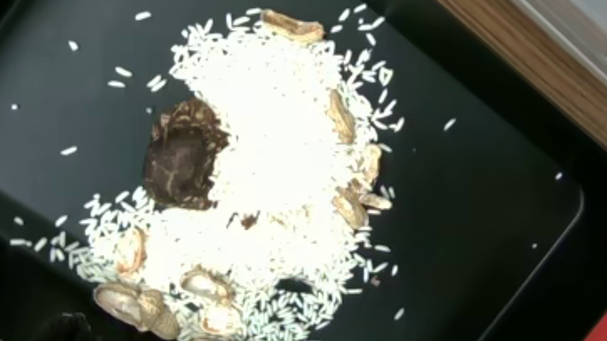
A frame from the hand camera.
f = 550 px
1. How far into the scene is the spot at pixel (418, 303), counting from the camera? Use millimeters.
about 252 mm
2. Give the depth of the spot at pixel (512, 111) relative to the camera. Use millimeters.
about 228 mm
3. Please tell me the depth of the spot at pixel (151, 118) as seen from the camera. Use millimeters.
about 226 mm
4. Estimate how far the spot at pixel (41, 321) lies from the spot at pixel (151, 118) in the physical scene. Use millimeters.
about 87 mm
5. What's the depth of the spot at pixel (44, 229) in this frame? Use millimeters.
about 235 mm
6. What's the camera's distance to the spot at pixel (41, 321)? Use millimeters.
about 218 mm
